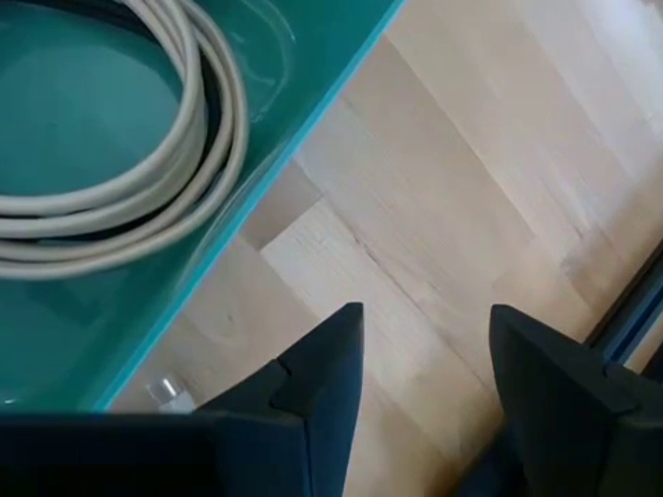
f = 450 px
required lateral move for the teal bin at column 64, row 95 = Left
the teal bin at column 64, row 95 ahead of fingertips along the gripper's pointing direction = 116 mm
Vertical direction from the gripper's centerline to the teal bin at column 64, row 95 in wrist view = Up
